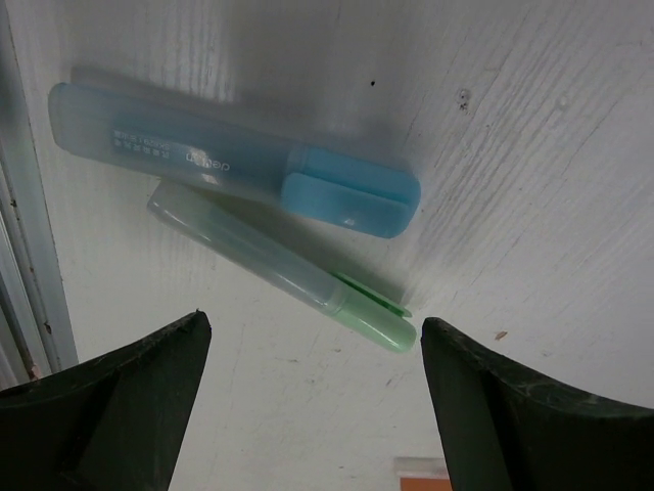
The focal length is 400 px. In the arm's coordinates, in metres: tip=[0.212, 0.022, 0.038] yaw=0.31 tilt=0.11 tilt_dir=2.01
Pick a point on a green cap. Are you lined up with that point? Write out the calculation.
Green cap: pixel (377, 322)
Going straight down, the gripper lands at: (305, 292)
Offset right in the image: about 0.029 m
Offset up in the image: about -0.015 m
Image right, in the arm's axes = (cos(yaw), sin(yaw)) = (cos(0.31), sin(0.31)) = (0.952, 0.305)
Image up, in the arm's axes = (-sin(yaw), cos(yaw)) = (-0.305, 0.952)
Move = offset right * image right + offset up * image up = 0.029 * (0.952, 0.305) + (-0.015) * (-0.305, 0.952) = (0.032, -0.005) m
New position = tip + move = (0.212, 0.022) + (0.032, -0.005) = (0.244, 0.017) m
Distance to move = sqrt(0.032^2 + (-0.005)^2) = 0.032 m
Lined up (within 0.02 m)? 0.032 >= 0.02, so no
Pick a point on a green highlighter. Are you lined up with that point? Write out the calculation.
Green highlighter: pixel (257, 257)
Going straight down, the gripper lands at: (305, 292)
Offset right in the image: about -0.017 m
Offset up in the image: about 0.014 m
Image right, in the arm's axes = (cos(yaw), sin(yaw)) = (cos(0.31), sin(0.31)) = (0.952, 0.305)
Image up, in the arm's axes = (-sin(yaw), cos(yaw)) = (-0.305, 0.952)
Move = offset right * image right + offset up * image up = -0.017 * (0.952, 0.305) + 0.014 * (-0.305, 0.952) = (-0.020, 0.008) m
New position = tip + move = (0.212, 0.022) + (-0.020, 0.008) = (0.192, 0.030) m
Distance to move = sqrt((-0.020)^2 + 0.008^2) = 0.022 m
Lined up (within 0.02 m)? 0.022 >= 0.02, so no
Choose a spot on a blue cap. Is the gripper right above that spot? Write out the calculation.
Blue cap: pixel (349, 199)
Going straight down, the gripper lands at: (305, 292)
Offset right in the image: about 0.016 m
Offset up in the image: about 0.040 m
Image right, in the arm's axes = (cos(yaw), sin(yaw)) = (cos(0.31), sin(0.31)) = (0.952, 0.305)
Image up, in the arm's axes = (-sin(yaw), cos(yaw)) = (-0.305, 0.952)
Move = offset right * image right + offset up * image up = 0.016 * (0.952, 0.305) + 0.040 * (-0.305, 0.952) = (0.003, 0.043) m
New position = tip + move = (0.212, 0.022) + (0.003, 0.043) = (0.215, 0.065) m
Distance to move = sqrt(0.003^2 + 0.043^2) = 0.043 m
Lined up (within 0.02 m)? 0.043 >= 0.02, so no
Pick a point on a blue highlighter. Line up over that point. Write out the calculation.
Blue highlighter: pixel (205, 148)
Going straight down, the gripper lands at: (305, 292)
Offset right in the image: about -0.029 m
Offset up in the image: about 0.053 m
Image right, in the arm's axes = (cos(yaw), sin(yaw)) = (cos(0.31), sin(0.31)) = (0.952, 0.305)
Image up, in the arm's axes = (-sin(yaw), cos(yaw)) = (-0.305, 0.952)
Move = offset right * image right + offset up * image up = -0.029 * (0.952, 0.305) + 0.053 * (-0.305, 0.952) = (-0.044, 0.042) m
New position = tip + move = (0.212, 0.022) + (-0.044, 0.042) = (0.168, 0.064) m
Distance to move = sqrt((-0.044)^2 + 0.042^2) = 0.061 m
Lined up already (within 0.02 m)? 0.061 >= 0.02, so no
